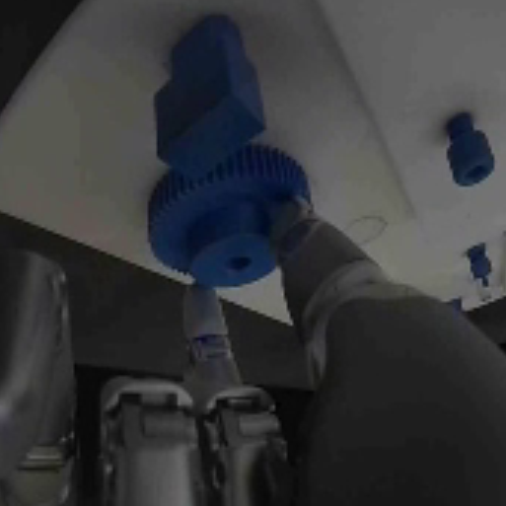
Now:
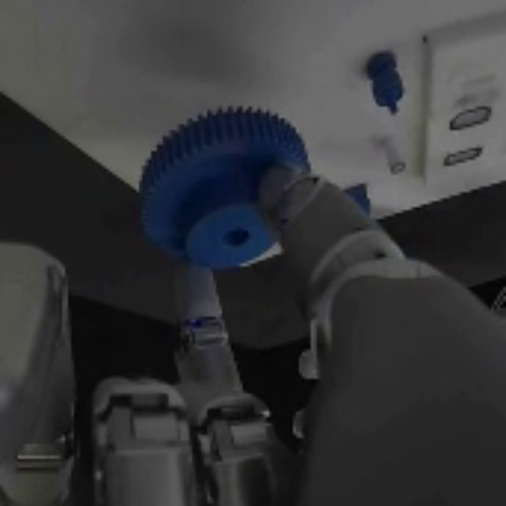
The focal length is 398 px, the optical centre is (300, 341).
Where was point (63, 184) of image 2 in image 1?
[250, 332]
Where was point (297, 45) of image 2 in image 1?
[423, 256]
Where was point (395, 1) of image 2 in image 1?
[487, 226]
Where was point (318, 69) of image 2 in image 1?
[435, 261]
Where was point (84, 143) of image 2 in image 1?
[276, 316]
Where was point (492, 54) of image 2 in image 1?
out of view
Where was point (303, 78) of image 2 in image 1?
[425, 267]
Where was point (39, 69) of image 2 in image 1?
[260, 291]
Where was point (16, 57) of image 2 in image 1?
[247, 289]
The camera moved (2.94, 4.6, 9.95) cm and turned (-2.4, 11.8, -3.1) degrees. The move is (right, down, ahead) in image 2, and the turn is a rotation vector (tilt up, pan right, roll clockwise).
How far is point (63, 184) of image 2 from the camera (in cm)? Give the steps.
Same point in image 1: (250, 332)
Lens distortion: too large to triangulate
Depth ≈ 18.4 cm
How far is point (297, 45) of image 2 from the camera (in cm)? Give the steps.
Same point in image 1: (423, 256)
Lens distortion: too large to triangulate
Depth ≈ 14.2 cm
